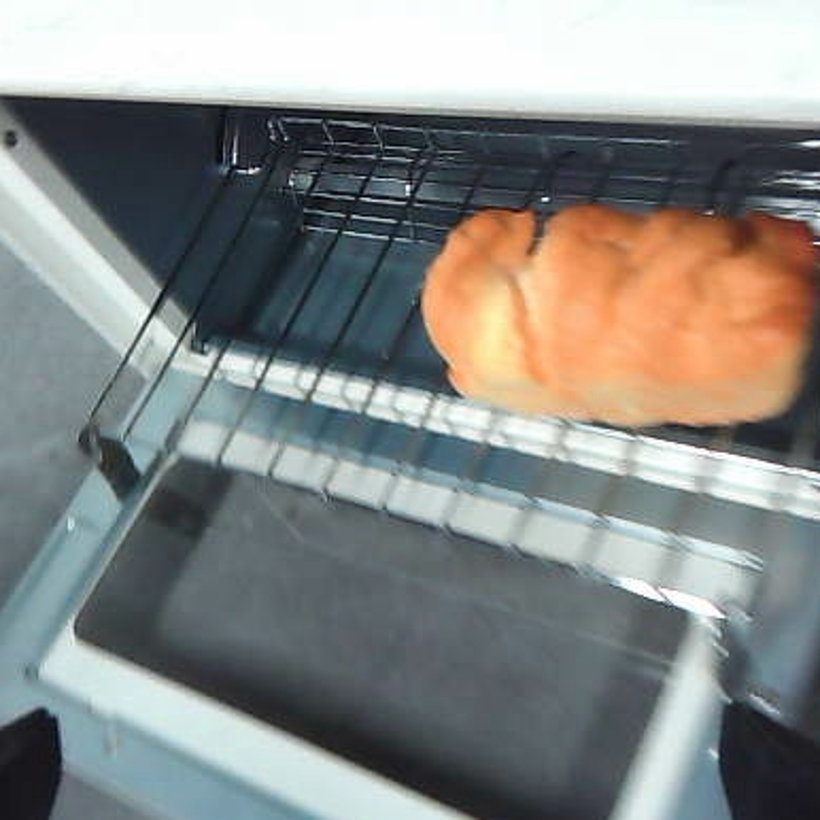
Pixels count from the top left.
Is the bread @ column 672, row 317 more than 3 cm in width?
Yes
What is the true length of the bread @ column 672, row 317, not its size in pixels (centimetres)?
10.5 cm
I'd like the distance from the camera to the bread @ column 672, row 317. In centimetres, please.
23.4 cm
